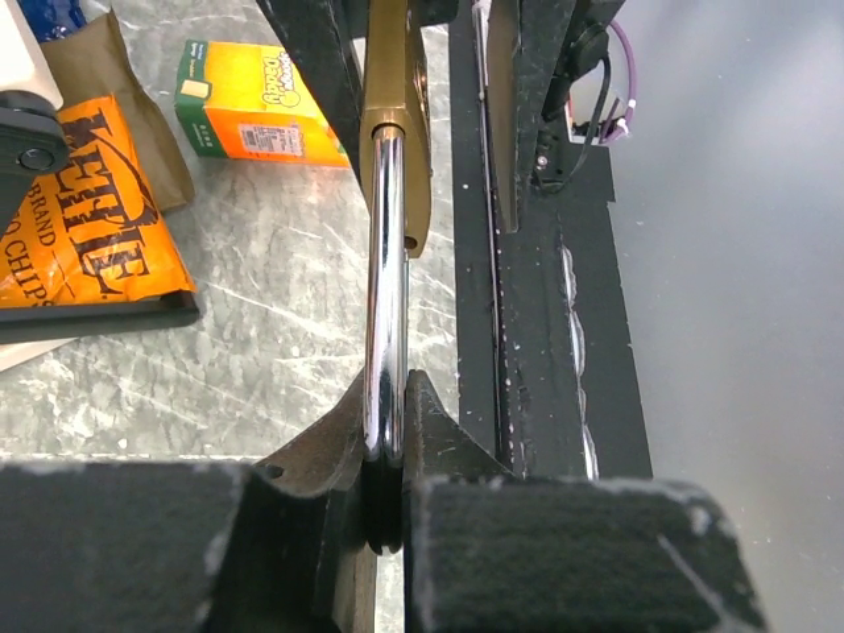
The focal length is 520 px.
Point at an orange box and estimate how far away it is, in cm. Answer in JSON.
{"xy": [244, 102], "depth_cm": 41.5}
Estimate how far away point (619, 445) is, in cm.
42.1
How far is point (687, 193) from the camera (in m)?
0.519
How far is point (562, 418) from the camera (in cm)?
42.4
